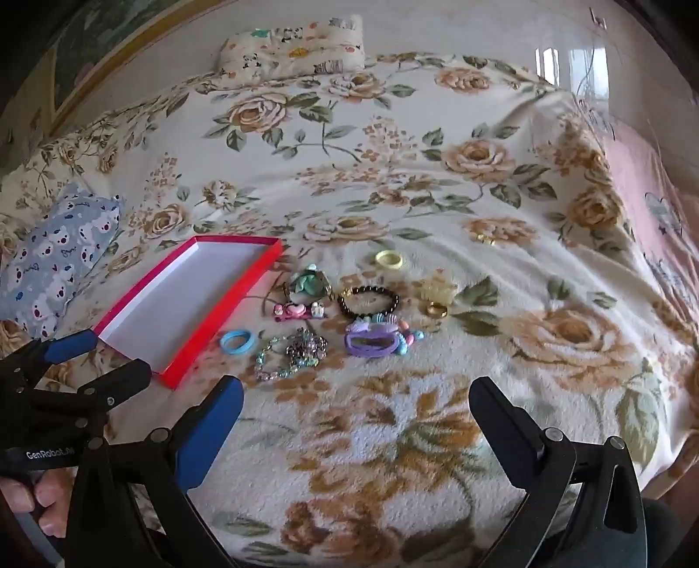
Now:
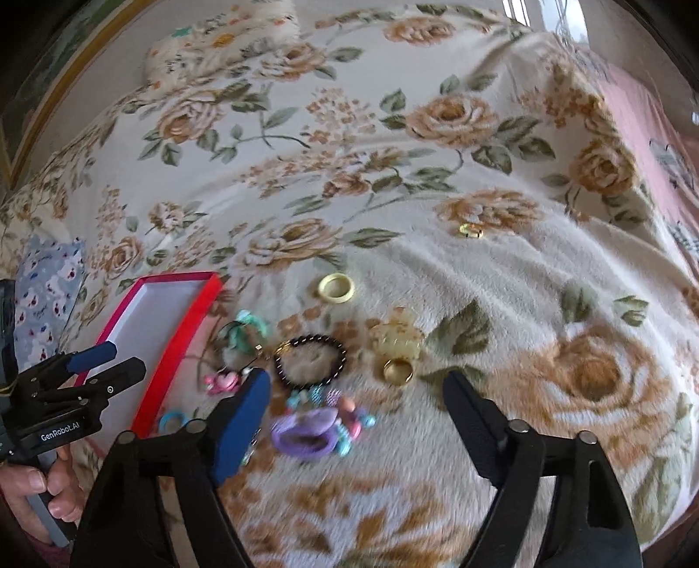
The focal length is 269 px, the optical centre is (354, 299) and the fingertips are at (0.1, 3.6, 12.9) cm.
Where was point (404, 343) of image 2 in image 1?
[444, 291]
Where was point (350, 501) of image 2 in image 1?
[410, 383]
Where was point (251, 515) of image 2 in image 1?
[321, 401]
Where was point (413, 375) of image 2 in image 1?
[447, 313]
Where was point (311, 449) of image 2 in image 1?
[378, 348]
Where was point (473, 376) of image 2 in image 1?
[488, 316]
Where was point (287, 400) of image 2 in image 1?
[354, 322]
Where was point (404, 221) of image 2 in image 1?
[436, 228]
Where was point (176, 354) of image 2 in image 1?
[238, 294]
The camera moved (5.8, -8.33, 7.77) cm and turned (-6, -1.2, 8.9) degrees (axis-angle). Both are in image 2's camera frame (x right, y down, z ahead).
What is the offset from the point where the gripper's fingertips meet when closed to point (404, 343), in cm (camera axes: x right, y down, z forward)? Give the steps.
In image 1: (444, 291)
Lens distortion: small
Without the rotation = (444, 291) rotated by (6, 1.2, -8.9) degrees = (447, 248)
Disparity in y = 248 - 343 = -95 px
Pixels from centre = 248 - 299 = -51 px
Depth = (focal length * move down - pixels from centre * move ahead) / disparity = (269 * (-8.33) - (-51) * 7.77) / (-95) = (-2240.77 - (-396.27)) / (-95) = -1844.5 / (-95) = 19.4 cm
Right of the camera = (x - centre x) * depth / focal length = (404 - 354) * 19.4 / 269 = 3.6 cm
Down from the camera = (y - centre y) * depth / focal length = (343 - 299) * 19.4 / 269 = 3.2 cm
Offset = (right, down, depth) - fingertips = (3.6, 3.2, 19.4) - (0.1, 3.6, 12.9) = (3.5, -0.4, 6.5) cm
If I closed now, would that point be between the fingertips? no
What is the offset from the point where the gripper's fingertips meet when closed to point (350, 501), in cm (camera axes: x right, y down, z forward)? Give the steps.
In image 1: (410, 383)
Lens distortion: too large to triangulate
Depth by eye ~ 12.8 cm
Right of the camera ~ -0.3 cm
Down from the camera ~ 12.1 cm
Offset = (right, down, depth) - fingertips = (-0.3, 12.1, 12.8) - (0.1, 3.6, 12.9) = (-0.4, 8.5, -0.1) cm
If I closed now, would that point be between the fingertips? no
